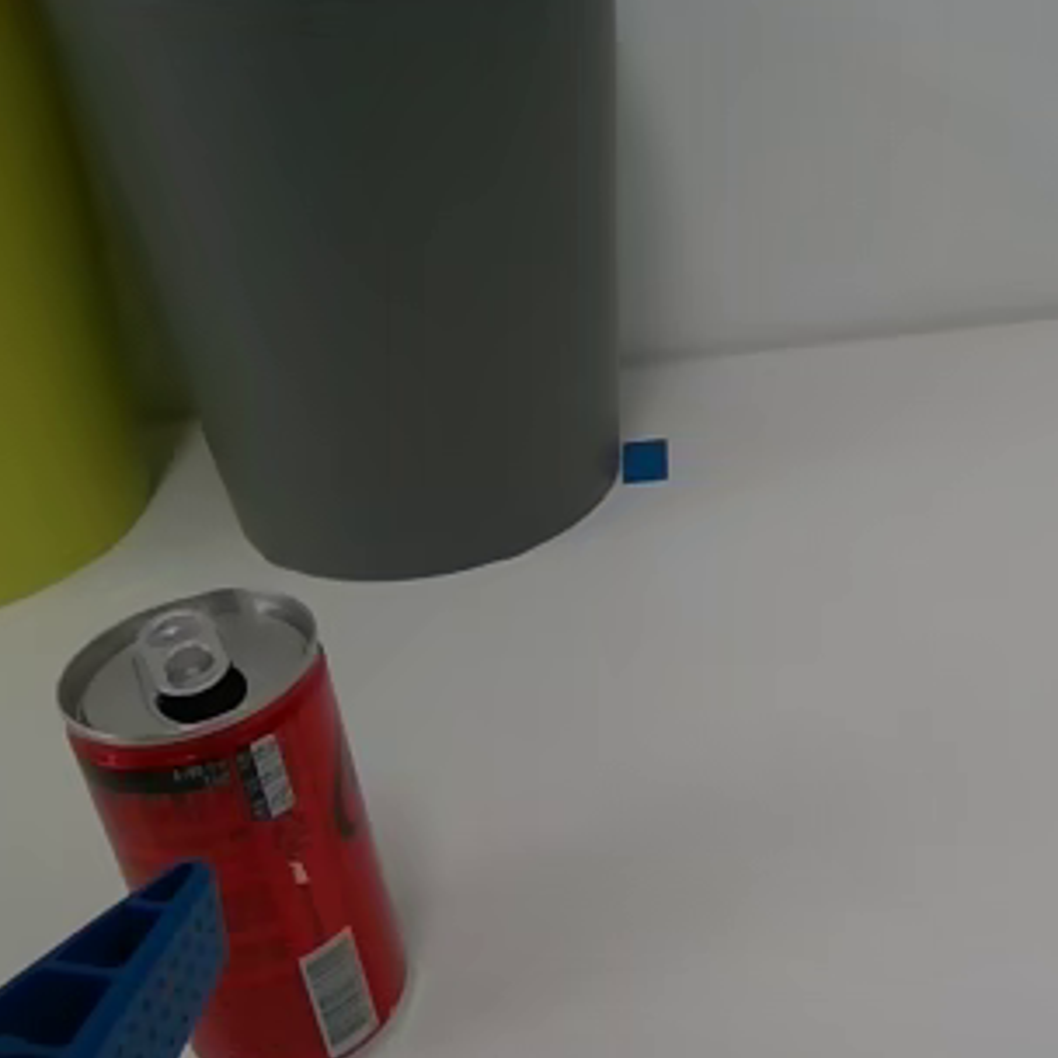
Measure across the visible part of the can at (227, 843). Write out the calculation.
Physical size ~ 4.9 cm
Edge pixels: (127, 877), (361, 799)
Size in pixels = sqrt((361 - 127)**2 + (877 - 799)**2) = 247 px
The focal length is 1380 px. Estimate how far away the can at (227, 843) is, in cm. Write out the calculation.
Distance from the camera = focal length * physical size / size in pixels = 1380 * 4.9 / 247 = 27.4 cm
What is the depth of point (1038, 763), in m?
0.388
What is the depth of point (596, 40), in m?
0.463
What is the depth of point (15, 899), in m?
0.369
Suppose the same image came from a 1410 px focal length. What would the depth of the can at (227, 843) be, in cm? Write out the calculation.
Distance from the camera = focal length * physical size / size in pixels = 1410 * 4.9 / 247 = 28.0 cm
